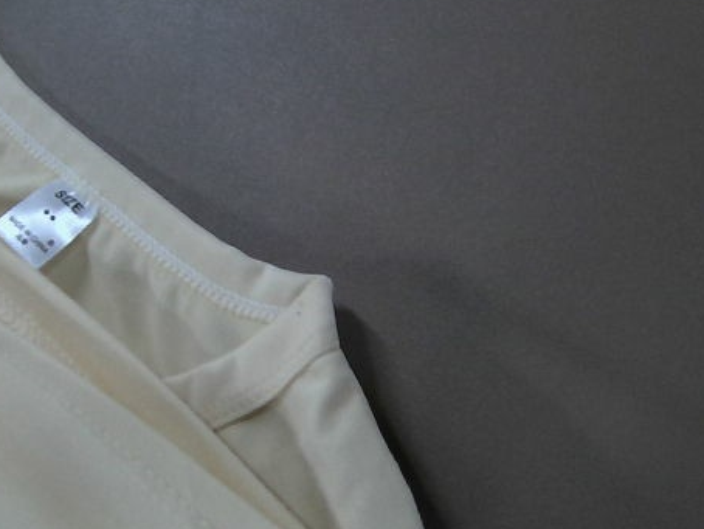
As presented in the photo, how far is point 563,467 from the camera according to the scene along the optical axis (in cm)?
18.4

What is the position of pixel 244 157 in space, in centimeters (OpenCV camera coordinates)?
(-3.3, -3.2, 21.6)

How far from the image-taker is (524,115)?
204 millimetres

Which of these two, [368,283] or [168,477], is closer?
[168,477]

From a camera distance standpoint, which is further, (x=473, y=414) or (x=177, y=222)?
(x=177, y=222)

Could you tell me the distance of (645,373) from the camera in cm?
18.5

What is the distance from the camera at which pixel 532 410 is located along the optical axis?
18.8 centimetres

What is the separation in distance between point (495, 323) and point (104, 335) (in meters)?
0.11

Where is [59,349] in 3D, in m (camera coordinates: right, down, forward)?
(-0.083, 0.024, 0.199)

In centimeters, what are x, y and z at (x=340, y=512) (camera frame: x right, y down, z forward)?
(-0.3, 6.0, 17.1)

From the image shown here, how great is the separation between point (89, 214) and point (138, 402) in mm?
65

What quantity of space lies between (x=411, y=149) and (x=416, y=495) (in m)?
0.10

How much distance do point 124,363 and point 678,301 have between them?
5.74 inches

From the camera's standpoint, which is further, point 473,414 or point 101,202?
point 101,202

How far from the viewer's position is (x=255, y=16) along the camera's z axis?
225 mm

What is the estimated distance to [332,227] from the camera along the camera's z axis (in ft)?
0.68

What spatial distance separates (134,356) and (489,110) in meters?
0.12

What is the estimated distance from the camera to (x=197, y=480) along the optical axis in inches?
7.09

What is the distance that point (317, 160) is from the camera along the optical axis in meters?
0.21

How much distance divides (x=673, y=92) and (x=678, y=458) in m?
0.10

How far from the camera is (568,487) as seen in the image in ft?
0.60
